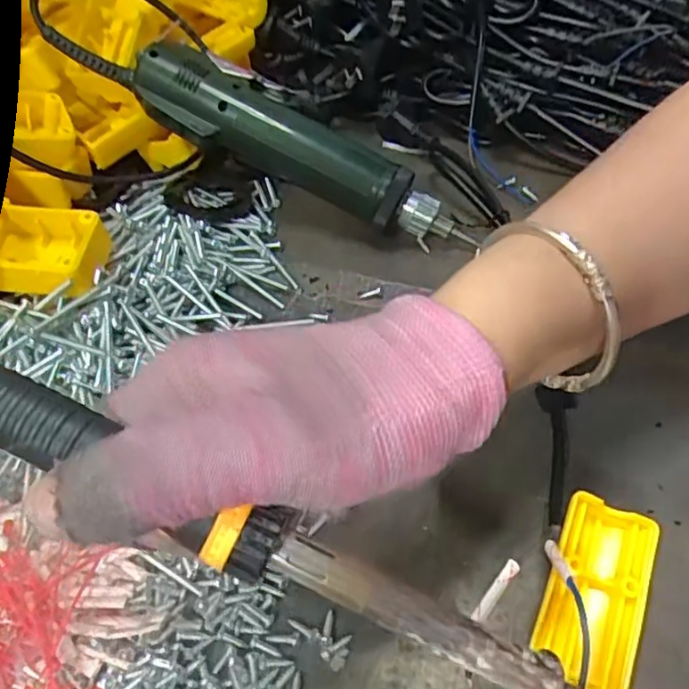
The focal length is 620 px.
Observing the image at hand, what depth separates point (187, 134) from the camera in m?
0.395

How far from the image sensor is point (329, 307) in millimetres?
374

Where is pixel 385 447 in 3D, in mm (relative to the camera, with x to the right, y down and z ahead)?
(11, 28, 165)

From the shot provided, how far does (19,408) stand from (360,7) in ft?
1.390

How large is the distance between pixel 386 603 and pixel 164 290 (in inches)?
9.90

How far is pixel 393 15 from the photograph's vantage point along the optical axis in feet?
1.471

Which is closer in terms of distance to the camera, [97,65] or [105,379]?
[105,379]

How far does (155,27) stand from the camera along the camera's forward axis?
0.433 metres

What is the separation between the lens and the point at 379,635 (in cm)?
25.2

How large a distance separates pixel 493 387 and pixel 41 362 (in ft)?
0.773

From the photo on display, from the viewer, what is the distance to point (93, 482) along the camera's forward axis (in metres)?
0.144

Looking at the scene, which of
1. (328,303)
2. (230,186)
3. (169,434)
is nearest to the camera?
(169,434)

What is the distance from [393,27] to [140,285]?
0.269 meters

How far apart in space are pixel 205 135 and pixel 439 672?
325 mm

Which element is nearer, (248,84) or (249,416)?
(249,416)

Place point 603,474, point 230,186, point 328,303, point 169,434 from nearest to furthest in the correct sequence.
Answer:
point 169,434 < point 603,474 < point 328,303 < point 230,186

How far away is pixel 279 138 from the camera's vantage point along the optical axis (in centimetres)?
38.7

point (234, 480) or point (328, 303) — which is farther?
point (328, 303)

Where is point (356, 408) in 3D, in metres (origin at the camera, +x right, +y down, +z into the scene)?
(0.003, 0.017, 0.161)

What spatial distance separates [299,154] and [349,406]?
0.853ft

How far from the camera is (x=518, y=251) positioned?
0.677 ft

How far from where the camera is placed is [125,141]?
0.442 m

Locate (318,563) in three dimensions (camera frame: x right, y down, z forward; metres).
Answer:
(-0.007, 0.059, 0.167)
